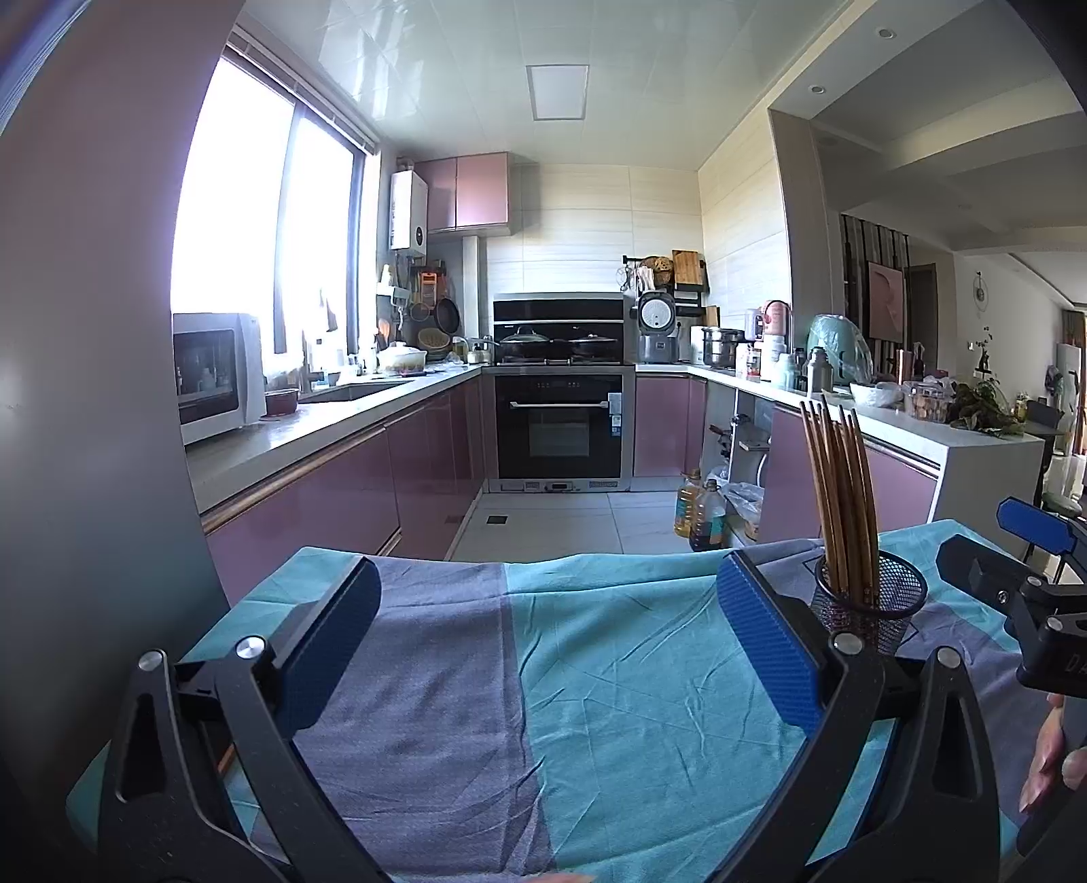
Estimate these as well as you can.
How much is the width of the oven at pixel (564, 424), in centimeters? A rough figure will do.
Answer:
roughly 81 cm
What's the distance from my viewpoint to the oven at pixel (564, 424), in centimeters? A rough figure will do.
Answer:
roughly 245 cm
